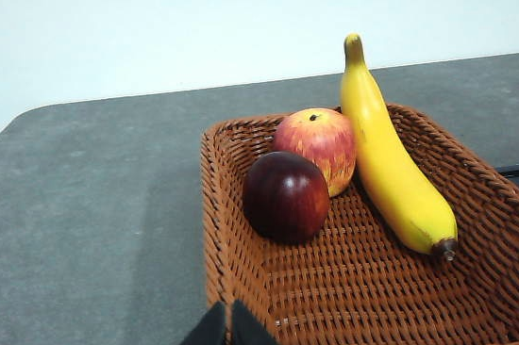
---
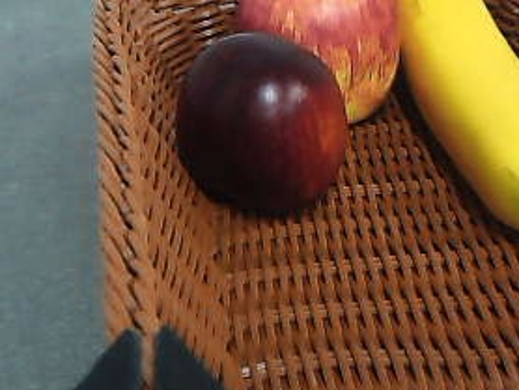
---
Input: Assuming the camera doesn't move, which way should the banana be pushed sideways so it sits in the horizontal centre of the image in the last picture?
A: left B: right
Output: A
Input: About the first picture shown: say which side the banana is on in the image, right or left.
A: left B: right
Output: B
